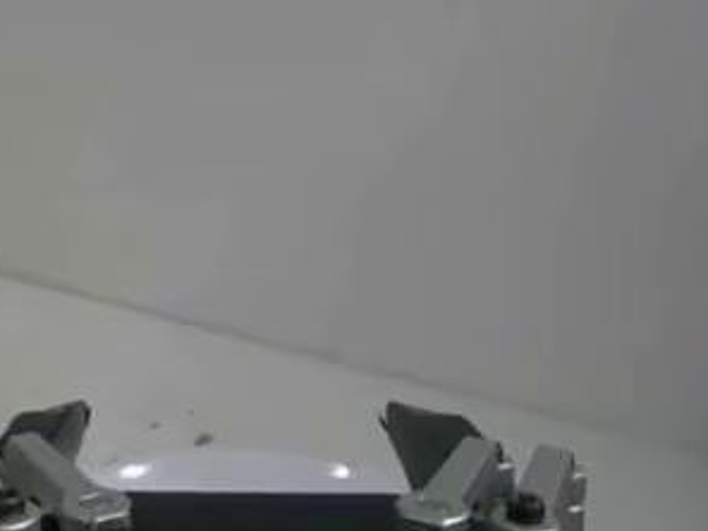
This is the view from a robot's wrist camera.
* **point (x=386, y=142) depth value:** 55.1 cm.
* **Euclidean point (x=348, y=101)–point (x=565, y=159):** 14.6 cm.
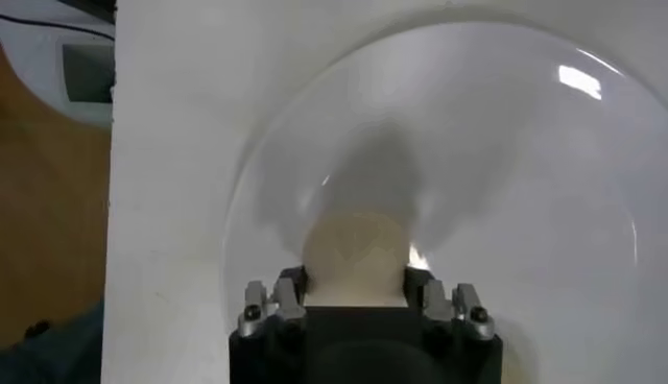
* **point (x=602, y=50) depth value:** 23.8 cm.
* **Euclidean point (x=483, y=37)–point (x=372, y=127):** 8.9 cm.
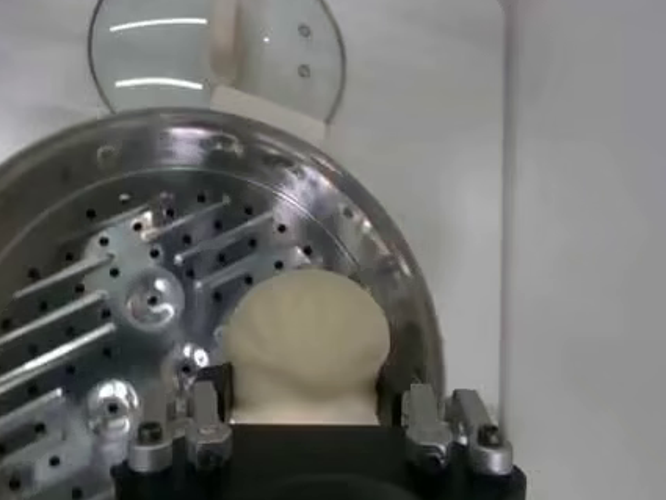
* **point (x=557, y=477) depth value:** 46.5 cm.
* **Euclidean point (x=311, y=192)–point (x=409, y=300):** 9.6 cm.
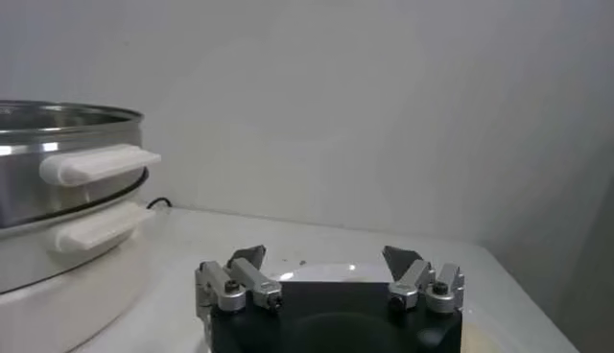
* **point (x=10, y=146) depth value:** 22.7 cm.
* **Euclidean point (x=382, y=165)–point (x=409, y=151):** 5.6 cm.
